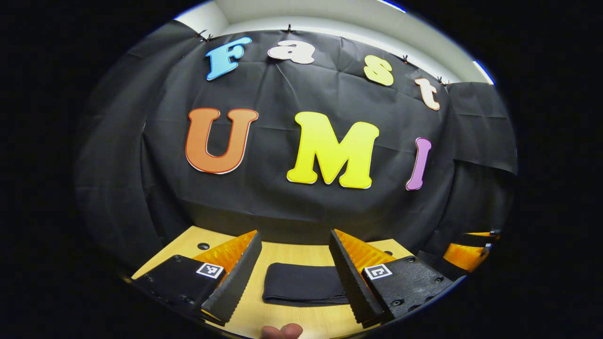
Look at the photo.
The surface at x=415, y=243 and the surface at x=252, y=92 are 127.7 centimeters apart.
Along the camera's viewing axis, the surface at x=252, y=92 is 43.9 centimeters out.
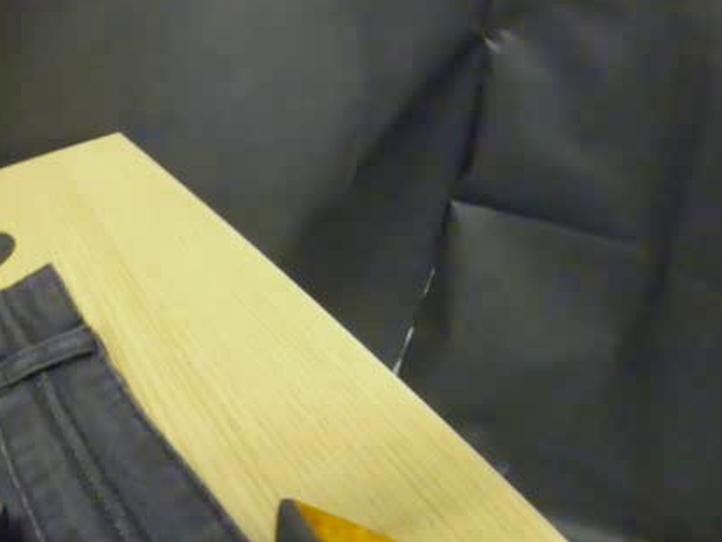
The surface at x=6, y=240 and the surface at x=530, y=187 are 49.7 centimeters apart.
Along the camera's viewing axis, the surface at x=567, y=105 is 51.3 centimeters out.
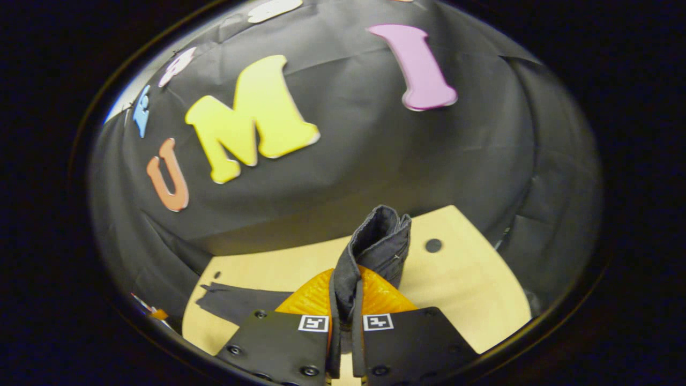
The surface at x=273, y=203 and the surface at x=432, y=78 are 57.9 centimeters apart.
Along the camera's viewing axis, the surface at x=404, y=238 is 15.2 centimeters out.
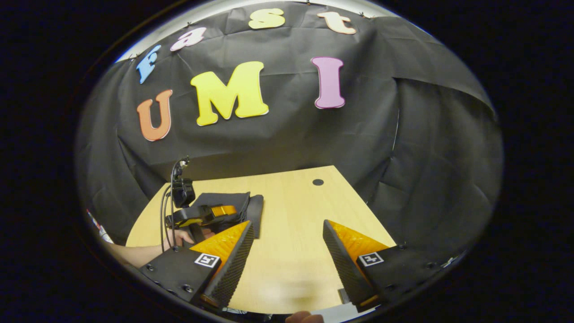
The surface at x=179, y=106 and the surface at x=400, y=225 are 160.0 centimeters apart.
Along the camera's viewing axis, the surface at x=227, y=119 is 59.2 centimeters out.
